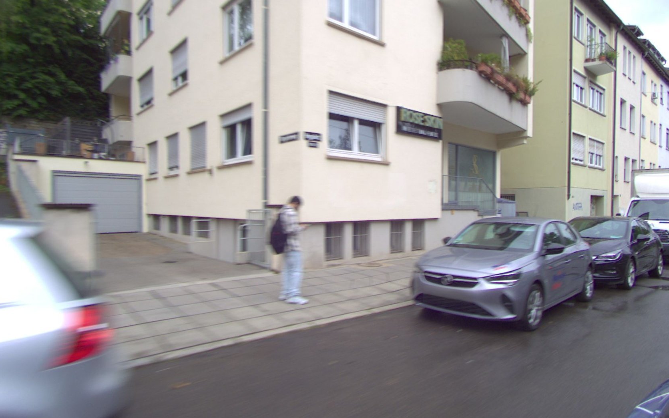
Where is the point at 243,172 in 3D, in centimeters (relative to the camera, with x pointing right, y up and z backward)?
(-243, 93, -1052)

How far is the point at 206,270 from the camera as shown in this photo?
875 cm

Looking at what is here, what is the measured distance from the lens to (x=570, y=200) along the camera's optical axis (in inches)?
736

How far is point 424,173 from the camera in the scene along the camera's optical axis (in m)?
11.4

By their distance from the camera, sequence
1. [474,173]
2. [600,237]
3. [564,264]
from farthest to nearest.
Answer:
[474,173] > [600,237] > [564,264]

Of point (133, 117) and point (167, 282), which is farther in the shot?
point (133, 117)

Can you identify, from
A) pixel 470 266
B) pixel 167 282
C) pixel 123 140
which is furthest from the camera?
pixel 123 140

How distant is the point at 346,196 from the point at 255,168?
98.2 inches

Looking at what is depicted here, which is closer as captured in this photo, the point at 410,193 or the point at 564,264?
the point at 564,264

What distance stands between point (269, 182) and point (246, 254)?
1.74 m

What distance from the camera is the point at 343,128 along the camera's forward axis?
9.88 meters

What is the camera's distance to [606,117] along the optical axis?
22.1 meters

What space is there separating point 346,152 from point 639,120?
2588cm

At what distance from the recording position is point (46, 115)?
22.7 meters

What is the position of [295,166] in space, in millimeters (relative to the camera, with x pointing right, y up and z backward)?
(-865, 902, -8736)

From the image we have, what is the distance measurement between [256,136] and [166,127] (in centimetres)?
688

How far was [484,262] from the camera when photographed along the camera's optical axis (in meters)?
5.26

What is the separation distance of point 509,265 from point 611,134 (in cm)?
2255

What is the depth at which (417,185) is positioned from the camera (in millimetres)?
11211

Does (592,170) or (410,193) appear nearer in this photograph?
(410,193)

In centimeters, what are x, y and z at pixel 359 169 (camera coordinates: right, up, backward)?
(61, 93, -968)

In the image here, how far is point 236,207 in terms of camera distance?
35.6 feet

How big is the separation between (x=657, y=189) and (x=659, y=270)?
521cm
